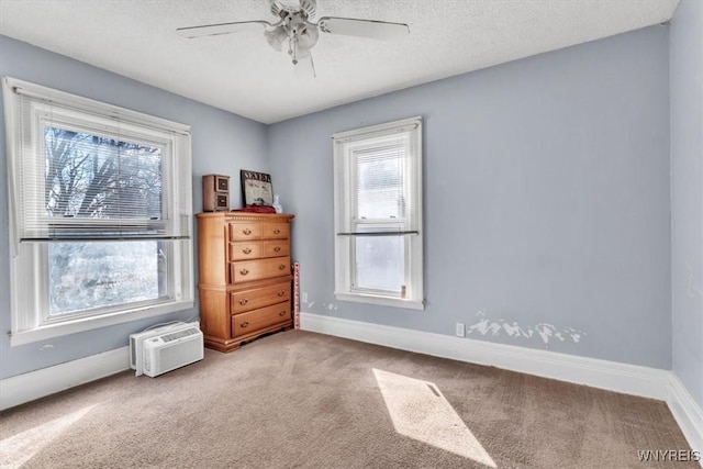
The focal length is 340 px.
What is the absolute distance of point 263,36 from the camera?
92.4 inches

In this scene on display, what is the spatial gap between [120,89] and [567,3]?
11.0 ft

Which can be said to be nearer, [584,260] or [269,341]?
[584,260]

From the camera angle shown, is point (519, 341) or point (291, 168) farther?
point (291, 168)

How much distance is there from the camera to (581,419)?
6.63ft

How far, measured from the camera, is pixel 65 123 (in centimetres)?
256

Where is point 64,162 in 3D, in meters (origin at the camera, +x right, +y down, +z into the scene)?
(-2.16, -0.55, 2.56)

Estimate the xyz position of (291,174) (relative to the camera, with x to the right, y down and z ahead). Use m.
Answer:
(-0.71, -0.72, 4.06)

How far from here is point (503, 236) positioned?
2775mm

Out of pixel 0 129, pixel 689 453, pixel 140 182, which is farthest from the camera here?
pixel 140 182

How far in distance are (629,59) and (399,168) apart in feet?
6.00

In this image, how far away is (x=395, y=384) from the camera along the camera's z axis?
250 cm

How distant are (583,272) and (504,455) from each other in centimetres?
145

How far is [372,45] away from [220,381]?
8.97ft

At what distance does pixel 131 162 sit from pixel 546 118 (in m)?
3.44

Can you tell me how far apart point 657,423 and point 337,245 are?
2771mm

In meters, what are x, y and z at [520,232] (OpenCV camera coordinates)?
(1.34, -0.02, 2.71)

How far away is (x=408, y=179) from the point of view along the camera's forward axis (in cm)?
324

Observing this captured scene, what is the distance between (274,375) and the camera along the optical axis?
267cm

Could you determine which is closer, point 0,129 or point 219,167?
point 0,129

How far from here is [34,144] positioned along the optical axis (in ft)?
7.86

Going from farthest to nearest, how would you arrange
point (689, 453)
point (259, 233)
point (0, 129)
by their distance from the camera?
point (259, 233)
point (0, 129)
point (689, 453)

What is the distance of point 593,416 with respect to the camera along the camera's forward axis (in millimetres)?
2039
